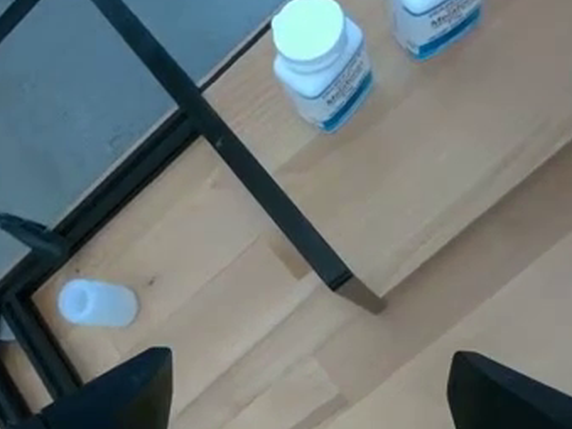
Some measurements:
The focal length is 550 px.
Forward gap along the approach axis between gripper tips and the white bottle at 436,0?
9.4 in
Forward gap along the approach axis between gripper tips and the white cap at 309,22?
8.8 in
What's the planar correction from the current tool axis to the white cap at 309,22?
0.6 in right, 3.4 in up
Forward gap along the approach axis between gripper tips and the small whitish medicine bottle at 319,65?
8.8 in
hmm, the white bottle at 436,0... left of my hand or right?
right
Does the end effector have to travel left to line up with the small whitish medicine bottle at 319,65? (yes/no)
no
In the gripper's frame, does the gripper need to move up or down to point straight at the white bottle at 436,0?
up
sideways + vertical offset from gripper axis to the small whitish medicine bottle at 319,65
0.8 in right, 2.6 in up
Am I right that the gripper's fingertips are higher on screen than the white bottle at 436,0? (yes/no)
no
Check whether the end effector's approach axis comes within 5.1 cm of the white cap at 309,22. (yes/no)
no
